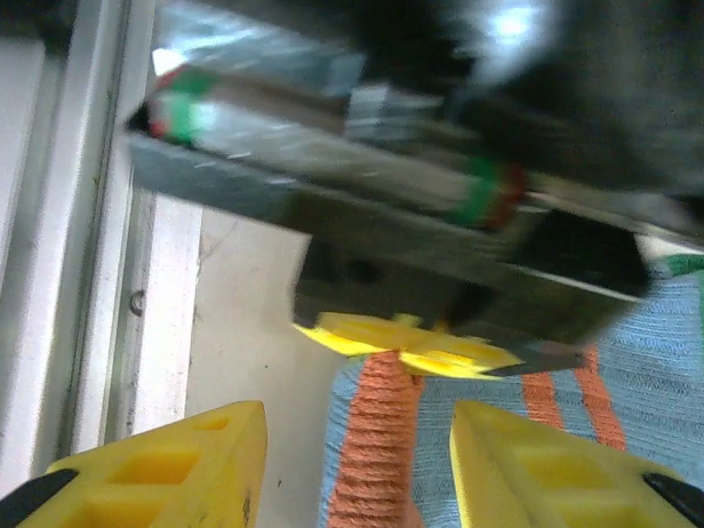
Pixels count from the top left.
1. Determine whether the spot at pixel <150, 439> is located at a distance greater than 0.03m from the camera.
Yep.
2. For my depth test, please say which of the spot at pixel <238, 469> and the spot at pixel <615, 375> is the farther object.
spot at pixel <615, 375>
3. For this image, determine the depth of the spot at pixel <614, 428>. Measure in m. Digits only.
0.146
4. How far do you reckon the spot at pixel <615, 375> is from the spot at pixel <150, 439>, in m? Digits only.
0.146
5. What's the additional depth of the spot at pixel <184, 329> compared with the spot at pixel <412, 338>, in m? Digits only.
0.060
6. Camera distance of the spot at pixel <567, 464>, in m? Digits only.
0.072
